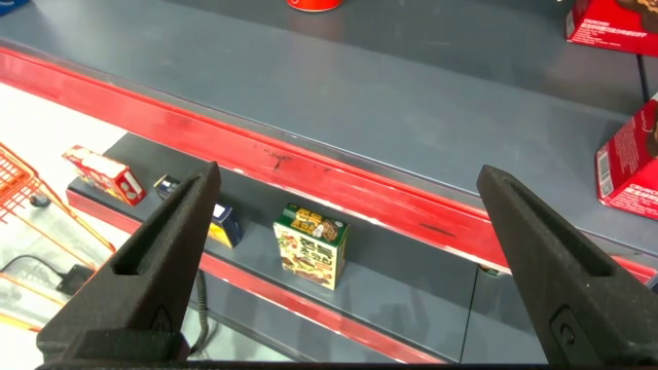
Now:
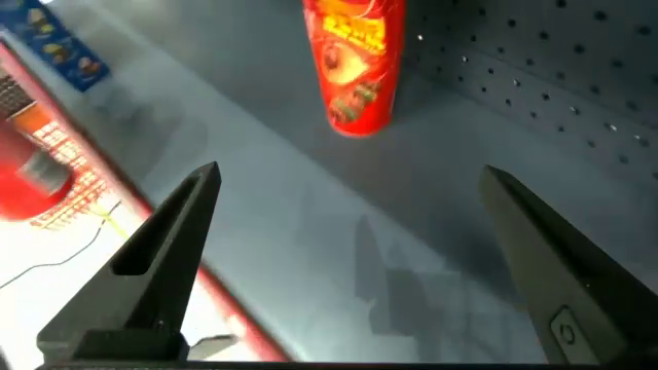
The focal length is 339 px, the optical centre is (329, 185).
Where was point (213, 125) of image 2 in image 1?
[169, 22]
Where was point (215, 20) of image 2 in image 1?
out of view
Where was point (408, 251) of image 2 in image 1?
[380, 67]
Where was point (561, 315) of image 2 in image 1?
on the gripper
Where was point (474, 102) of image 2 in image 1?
out of view
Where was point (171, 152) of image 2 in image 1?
[129, 44]
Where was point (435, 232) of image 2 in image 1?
[395, 54]
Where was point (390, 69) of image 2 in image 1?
out of view
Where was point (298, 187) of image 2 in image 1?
[271, 47]
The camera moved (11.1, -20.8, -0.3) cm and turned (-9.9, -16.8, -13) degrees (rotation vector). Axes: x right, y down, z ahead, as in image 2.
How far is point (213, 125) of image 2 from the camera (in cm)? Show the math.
Same point in image 1: (169, 22)
Lens distortion: small
Corrected for the turn = (169, 22) rotated by (9.9, 16.8, 13) degrees = (315, -64)
Disparity in y = -64 - 125 = -189 px
Pixels from centre = -64 - 185 = -249 px
Depth = (focal length · move down - pixels from centre · move ahead) / disparity = (339 · (-20.8) - (-249) · (-0.3)) / (-189) = (-7051.2 - 74.7) / (-189) = -7125.9 / (-189) = 37.7 cm
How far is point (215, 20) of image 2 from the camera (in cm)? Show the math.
Same point in image 1: out of view, so can't triangulate
Depth ≈ 45.1 cm
